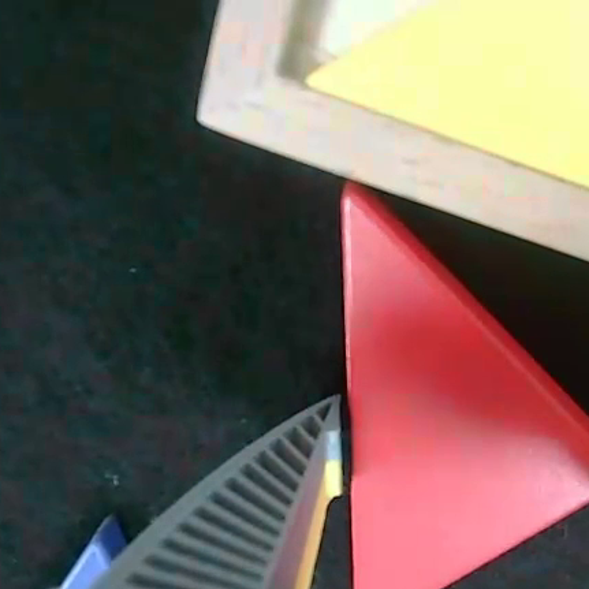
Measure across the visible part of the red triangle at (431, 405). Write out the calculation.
Real size ≈ 3.6 cm
Edges: (350, 408), (572, 401)
Size in pixels = √((572 - 350)² + (408 - 401)²) = 222 px
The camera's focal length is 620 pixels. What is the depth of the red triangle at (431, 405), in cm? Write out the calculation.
Depth = focal length × real size / size in pixels = 620 × 3.6 / 222 = 10.1 cm
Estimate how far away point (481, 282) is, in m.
0.10
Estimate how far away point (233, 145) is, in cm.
9.7
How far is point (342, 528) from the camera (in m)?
0.13
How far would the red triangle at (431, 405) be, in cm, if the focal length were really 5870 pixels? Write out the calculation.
Depth = focal length × real size / size in pixels = 5870 × 3.6 / 222 = 95.2 cm
